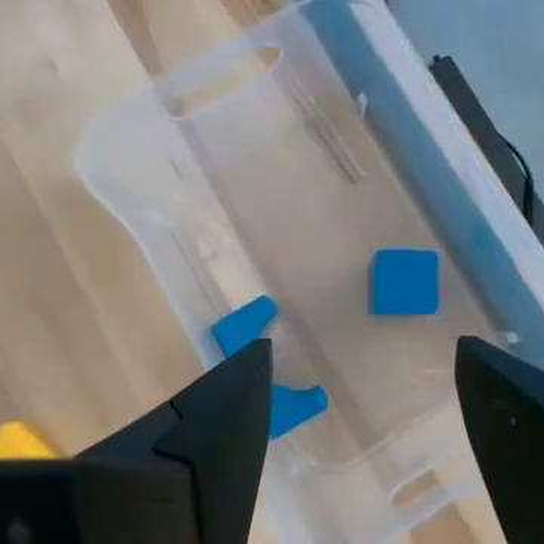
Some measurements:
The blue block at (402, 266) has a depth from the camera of 23cm.
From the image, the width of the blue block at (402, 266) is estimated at 3cm.
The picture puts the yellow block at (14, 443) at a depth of 24cm.
